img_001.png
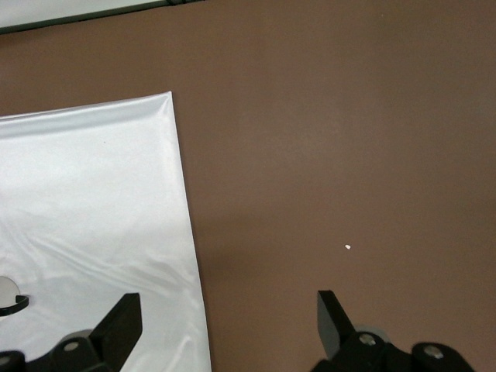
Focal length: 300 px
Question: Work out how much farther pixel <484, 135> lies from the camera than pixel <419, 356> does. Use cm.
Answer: about 48.0 cm

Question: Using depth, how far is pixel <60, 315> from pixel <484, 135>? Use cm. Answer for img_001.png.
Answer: about 92.3 cm

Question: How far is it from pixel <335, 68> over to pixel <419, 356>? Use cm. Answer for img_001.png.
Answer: about 57.5 cm

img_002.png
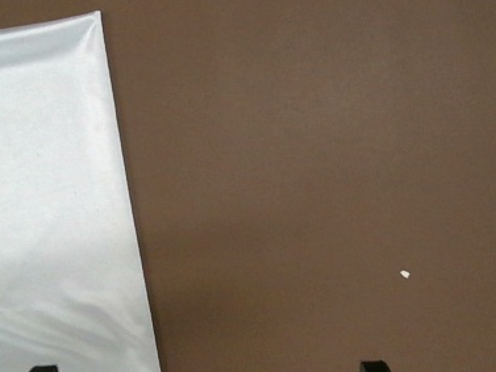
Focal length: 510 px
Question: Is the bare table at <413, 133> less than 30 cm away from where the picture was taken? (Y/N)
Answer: N

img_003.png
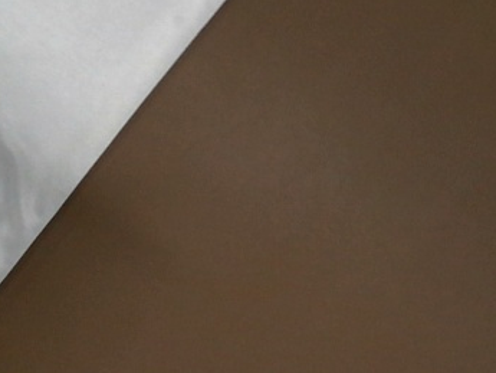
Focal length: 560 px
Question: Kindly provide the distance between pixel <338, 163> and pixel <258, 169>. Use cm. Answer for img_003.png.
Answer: about 8.4 cm

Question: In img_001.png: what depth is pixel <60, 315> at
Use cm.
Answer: about 61.3 cm

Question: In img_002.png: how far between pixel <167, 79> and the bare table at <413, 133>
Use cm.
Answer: about 28.9 cm

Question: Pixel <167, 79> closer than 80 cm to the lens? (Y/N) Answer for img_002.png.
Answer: Y

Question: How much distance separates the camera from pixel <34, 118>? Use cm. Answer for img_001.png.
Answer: about 60.4 cm

